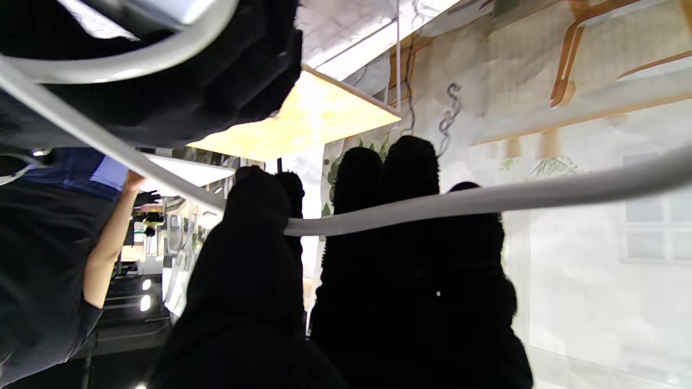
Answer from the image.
Q: Between the point at (657, 131) and the point at (193, 87), which is nearer the lens?
a: the point at (657, 131)
b: the point at (193, 87)
A: b
Q: At what distance from the camera does the point at (508, 35) appear?
a: 0.599 metres
b: 1.201 metres
A: a
Q: Give me the depth of the point at (306, 112).
a: 0.763 metres
b: 0.391 metres
A: b
Q: What depth would a depth sensor at the camera report for the point at (648, 153)?
a: 0.182 metres
b: 0.400 metres
A: b
Q: From this vantage point, how far off is the point at (629, 369)?
a: 0.373 metres
b: 0.176 metres
c: 0.791 metres
d: 1.678 metres
A: a
